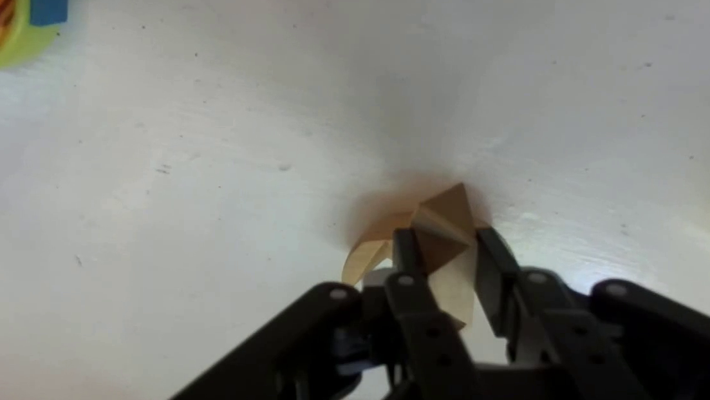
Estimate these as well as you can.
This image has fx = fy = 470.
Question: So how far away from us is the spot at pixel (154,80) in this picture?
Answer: 18.2 cm

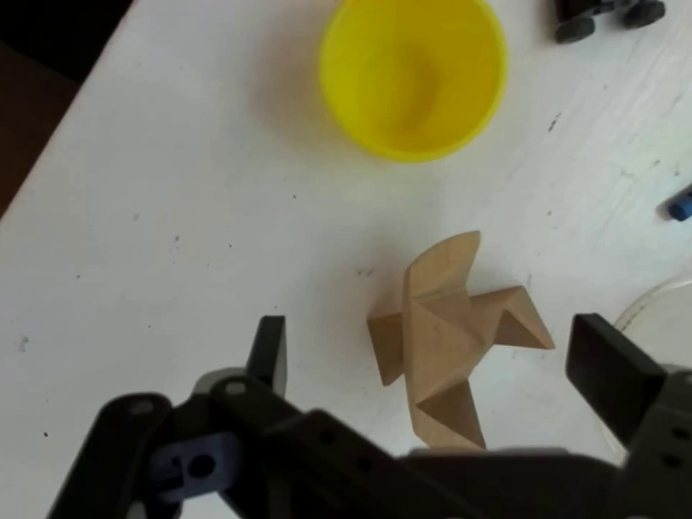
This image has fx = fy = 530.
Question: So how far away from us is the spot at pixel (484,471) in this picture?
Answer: 9.2 cm

